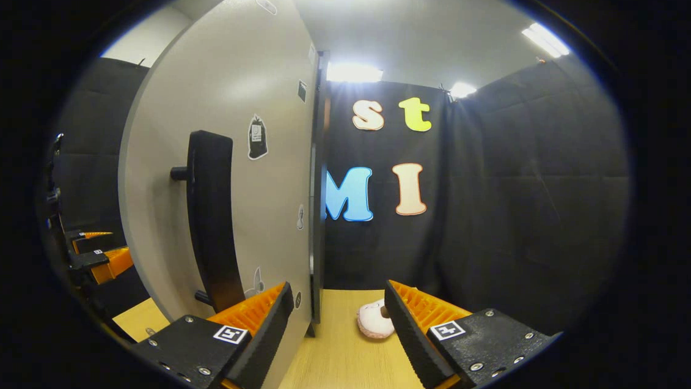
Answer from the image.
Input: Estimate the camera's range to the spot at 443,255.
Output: About 933 mm
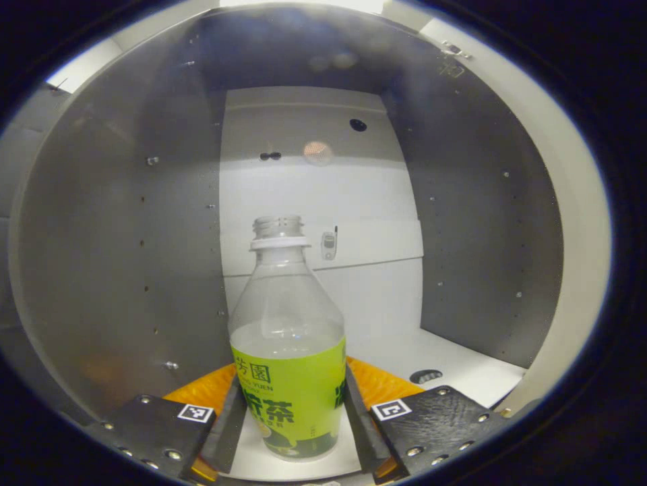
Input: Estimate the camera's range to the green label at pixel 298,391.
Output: About 84 mm
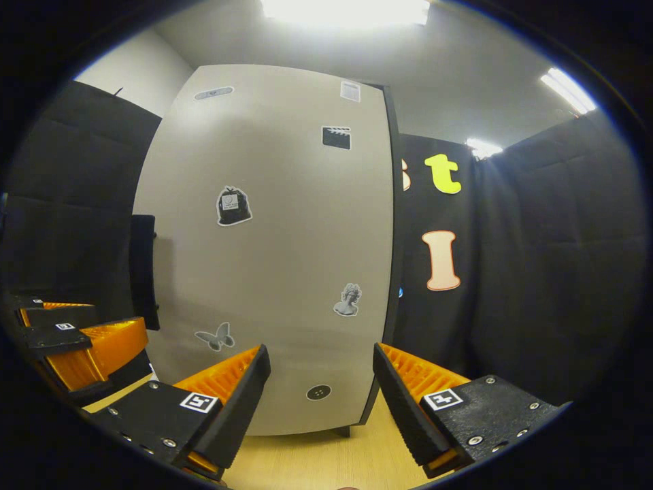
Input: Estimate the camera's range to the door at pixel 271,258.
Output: About 221 mm
